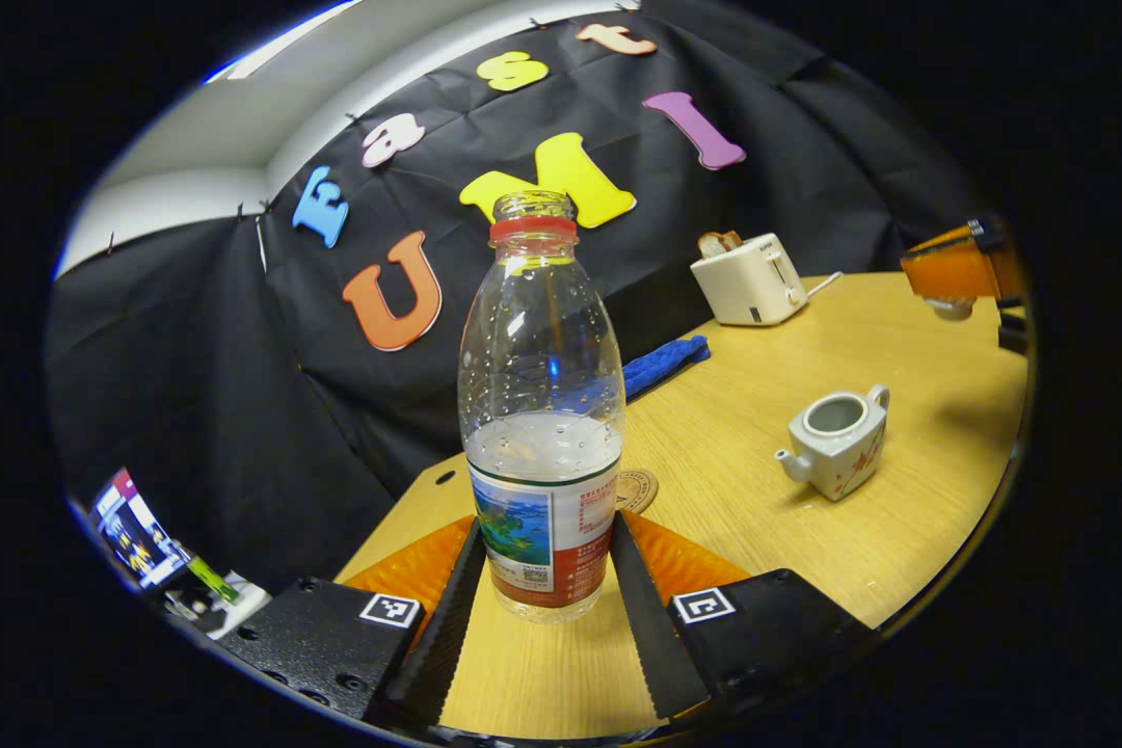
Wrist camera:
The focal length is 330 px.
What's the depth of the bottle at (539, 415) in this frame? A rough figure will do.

11 cm from the camera.

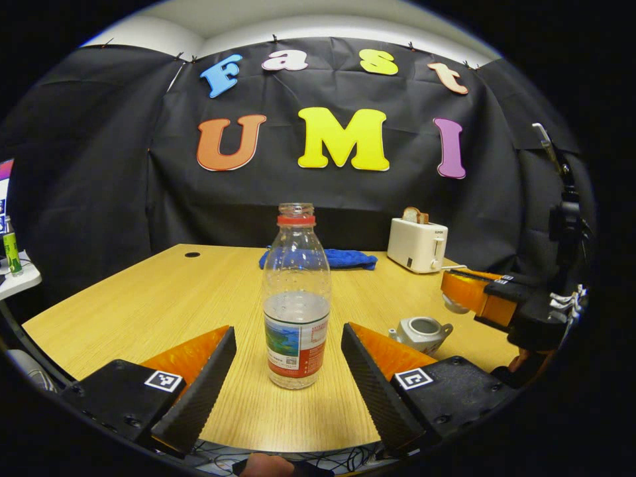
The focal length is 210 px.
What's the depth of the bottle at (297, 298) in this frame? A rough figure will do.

15 cm from the camera.

